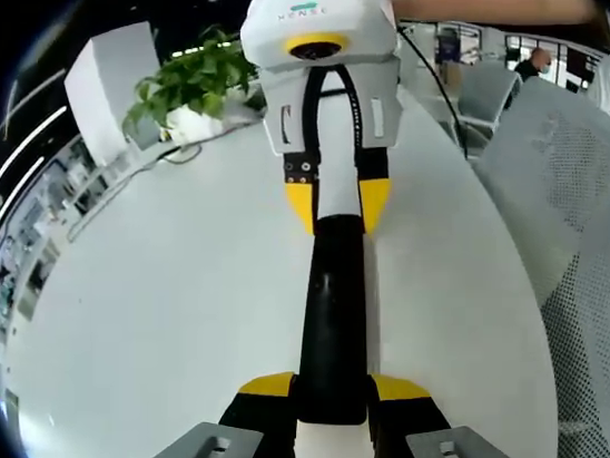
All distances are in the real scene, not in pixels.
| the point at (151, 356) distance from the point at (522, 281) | 32.6 centimeters |
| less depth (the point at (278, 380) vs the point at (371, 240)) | the point at (278, 380) |
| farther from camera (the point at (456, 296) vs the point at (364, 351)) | the point at (456, 296) |
